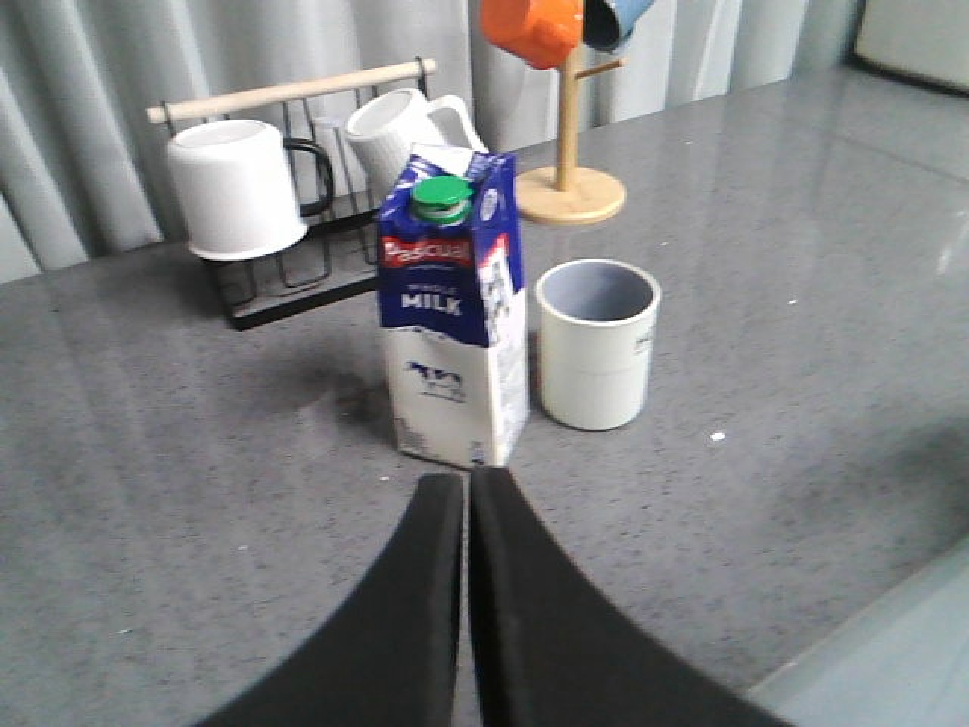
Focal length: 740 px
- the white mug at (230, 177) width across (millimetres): 122
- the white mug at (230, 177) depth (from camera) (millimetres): 557
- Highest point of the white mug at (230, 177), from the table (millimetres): 160
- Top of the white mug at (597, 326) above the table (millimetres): 91
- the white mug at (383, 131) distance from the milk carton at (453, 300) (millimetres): 241
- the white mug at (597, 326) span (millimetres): 120
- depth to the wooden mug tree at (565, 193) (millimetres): 818
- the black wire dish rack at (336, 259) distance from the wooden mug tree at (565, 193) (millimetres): 264
